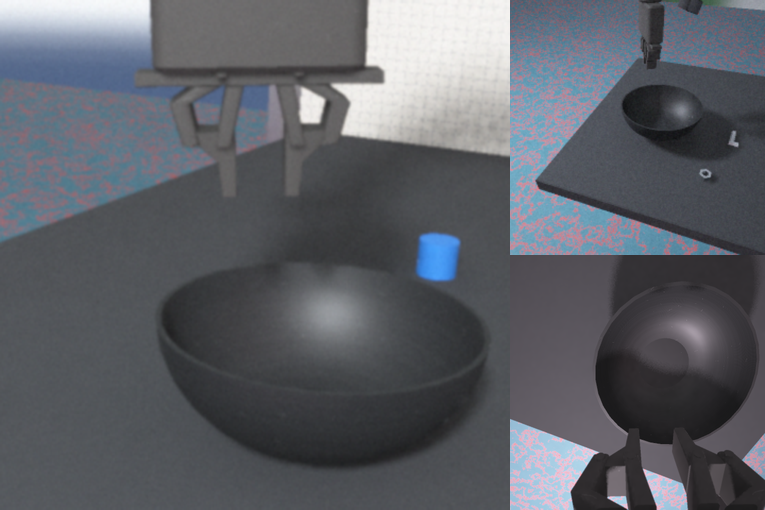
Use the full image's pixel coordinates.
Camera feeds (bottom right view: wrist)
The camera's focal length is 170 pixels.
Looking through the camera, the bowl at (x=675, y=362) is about 234 millimetres away.
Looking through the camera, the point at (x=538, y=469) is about 1046 millimetres away.
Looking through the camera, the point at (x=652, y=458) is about 287 millimetres away.
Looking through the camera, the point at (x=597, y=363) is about 174 millimetres away.
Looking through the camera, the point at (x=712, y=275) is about 208 millimetres away.
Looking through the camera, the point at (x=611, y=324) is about 158 millimetres away.
